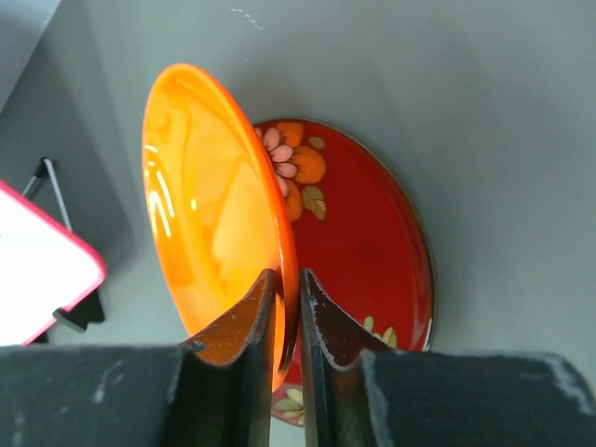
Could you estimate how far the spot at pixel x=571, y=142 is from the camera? 12.9 centimetres
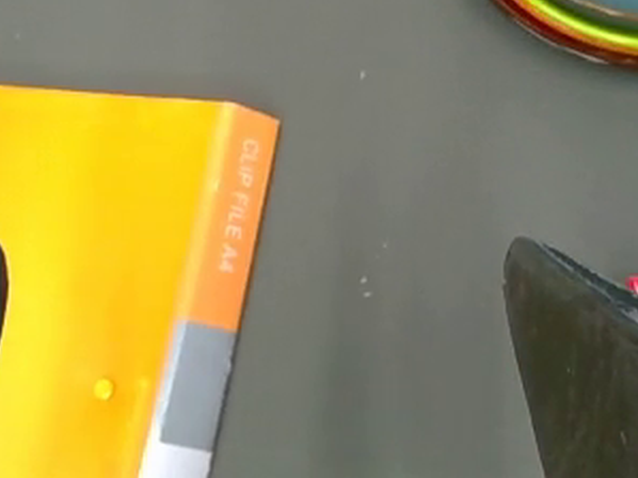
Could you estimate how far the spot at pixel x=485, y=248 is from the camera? 30.1 centimetres
